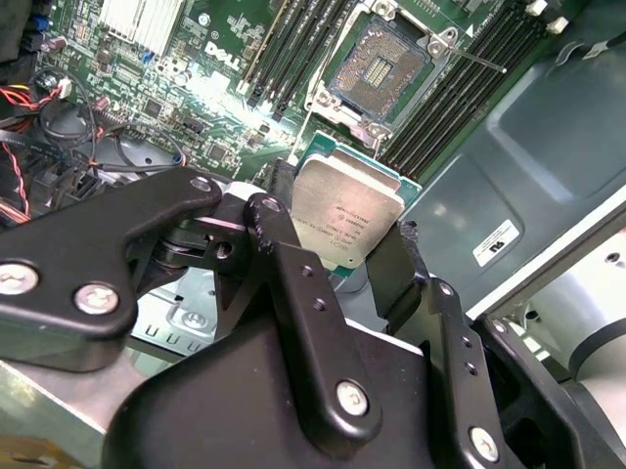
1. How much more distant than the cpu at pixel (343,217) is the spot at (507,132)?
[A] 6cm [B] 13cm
B
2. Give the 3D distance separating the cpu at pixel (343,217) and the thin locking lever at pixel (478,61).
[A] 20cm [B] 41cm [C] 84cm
A
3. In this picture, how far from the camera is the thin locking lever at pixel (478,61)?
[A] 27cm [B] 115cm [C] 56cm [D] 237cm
A
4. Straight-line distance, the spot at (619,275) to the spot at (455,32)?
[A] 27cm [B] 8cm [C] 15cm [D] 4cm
A
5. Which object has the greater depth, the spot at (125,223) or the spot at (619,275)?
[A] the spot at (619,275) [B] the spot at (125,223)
A
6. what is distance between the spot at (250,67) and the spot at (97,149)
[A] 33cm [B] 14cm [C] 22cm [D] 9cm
B
